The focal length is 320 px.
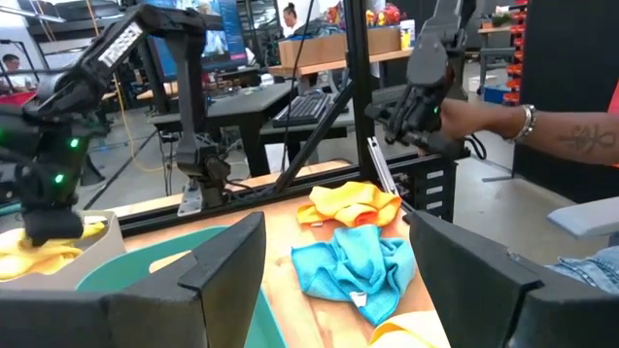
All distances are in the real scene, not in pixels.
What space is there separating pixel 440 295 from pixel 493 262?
0.025 metres

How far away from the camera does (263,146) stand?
118.4cm

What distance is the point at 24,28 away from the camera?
4.232 m

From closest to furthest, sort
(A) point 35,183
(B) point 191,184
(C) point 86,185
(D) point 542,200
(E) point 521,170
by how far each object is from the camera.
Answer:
(A) point 35,183
(B) point 191,184
(D) point 542,200
(E) point 521,170
(C) point 86,185

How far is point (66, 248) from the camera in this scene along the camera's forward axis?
52.0cm

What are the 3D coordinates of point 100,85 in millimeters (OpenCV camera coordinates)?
(-315, -134, 473)

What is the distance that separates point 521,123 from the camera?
458 mm

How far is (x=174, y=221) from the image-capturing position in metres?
0.688

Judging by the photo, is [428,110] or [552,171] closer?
[428,110]

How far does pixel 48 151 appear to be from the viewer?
1.449 feet

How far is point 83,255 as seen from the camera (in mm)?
536

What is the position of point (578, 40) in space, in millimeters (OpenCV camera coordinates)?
(1530, -759, 1769)

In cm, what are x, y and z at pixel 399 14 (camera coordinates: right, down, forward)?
(100.9, -178.5, 350.6)

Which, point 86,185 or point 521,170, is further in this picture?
point 86,185

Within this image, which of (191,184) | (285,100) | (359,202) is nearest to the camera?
(359,202)

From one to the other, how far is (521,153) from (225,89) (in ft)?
7.793

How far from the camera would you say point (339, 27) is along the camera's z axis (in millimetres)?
3047

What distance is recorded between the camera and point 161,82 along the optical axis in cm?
118.1

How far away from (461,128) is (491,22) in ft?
18.465

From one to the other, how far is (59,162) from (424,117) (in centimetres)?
52.5

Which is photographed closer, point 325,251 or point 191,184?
point 325,251

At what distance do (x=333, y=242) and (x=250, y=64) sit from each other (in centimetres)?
142.0

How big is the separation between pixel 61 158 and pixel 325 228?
434mm
